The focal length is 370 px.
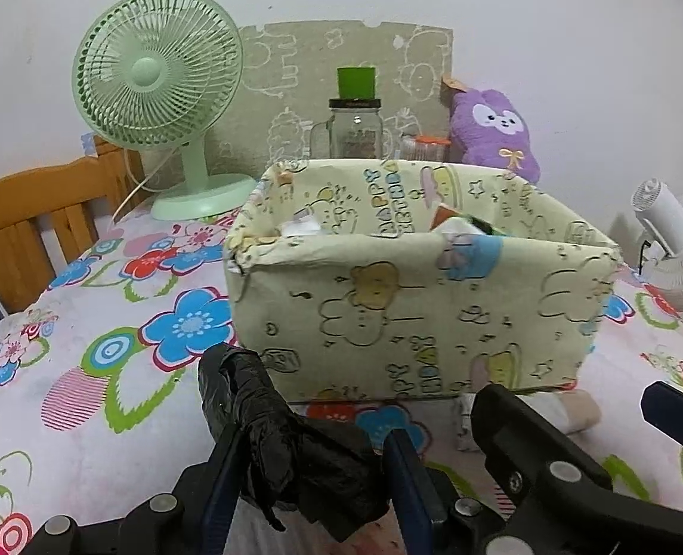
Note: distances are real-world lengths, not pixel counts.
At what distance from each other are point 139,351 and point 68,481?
0.112 meters

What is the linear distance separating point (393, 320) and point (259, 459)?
0.089 meters

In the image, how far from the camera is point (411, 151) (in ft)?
1.815

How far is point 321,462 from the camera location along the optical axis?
85mm

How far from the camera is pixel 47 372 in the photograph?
0.684 ft

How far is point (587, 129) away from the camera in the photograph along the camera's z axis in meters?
0.598

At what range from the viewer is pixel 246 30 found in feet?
1.653

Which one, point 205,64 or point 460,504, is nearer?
point 460,504

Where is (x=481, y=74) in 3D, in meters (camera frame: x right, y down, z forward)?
(0.254, -0.375, 0.557)

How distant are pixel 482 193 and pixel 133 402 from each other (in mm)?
297

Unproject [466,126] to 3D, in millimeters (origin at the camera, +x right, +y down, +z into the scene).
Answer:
(199, -245, 526)

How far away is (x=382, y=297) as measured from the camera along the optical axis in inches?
6.06

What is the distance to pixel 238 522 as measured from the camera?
125mm

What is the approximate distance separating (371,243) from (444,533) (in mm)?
104

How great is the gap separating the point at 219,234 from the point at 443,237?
0.319 m

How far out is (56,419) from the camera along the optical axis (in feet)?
0.563

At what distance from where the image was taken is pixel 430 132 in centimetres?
61.4

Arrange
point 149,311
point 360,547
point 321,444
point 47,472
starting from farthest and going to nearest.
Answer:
point 149,311 > point 47,472 > point 360,547 > point 321,444

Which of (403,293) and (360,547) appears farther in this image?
(403,293)

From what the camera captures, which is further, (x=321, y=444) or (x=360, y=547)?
(x=360, y=547)

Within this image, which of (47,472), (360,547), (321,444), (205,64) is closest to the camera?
(321,444)

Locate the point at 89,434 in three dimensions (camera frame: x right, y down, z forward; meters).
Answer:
(-0.150, 0.088, 0.166)

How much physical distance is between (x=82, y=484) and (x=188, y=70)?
406mm
